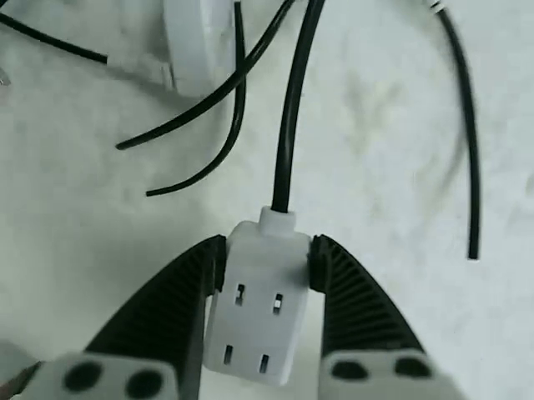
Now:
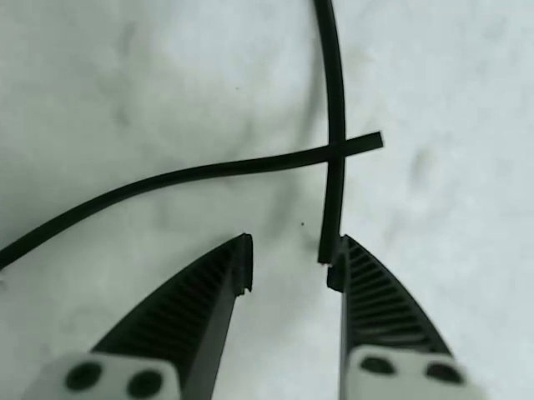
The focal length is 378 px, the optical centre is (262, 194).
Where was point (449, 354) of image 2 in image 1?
on the gripper
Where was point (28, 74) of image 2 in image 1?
hidden
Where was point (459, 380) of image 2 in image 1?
on the gripper
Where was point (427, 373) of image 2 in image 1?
on the gripper
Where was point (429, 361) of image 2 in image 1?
on the gripper
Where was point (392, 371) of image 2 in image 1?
on the gripper
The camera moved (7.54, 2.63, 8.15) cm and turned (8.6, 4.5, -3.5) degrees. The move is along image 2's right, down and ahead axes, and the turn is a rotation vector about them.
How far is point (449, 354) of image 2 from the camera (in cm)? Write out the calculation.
Match in image 1: it moves with the camera, so can't triangulate
Estimated depth ≈ 8.2 cm
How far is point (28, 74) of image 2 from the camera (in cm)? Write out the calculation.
Match in image 1: hidden, so can't triangulate
Estimated depth ≈ 12.3 cm
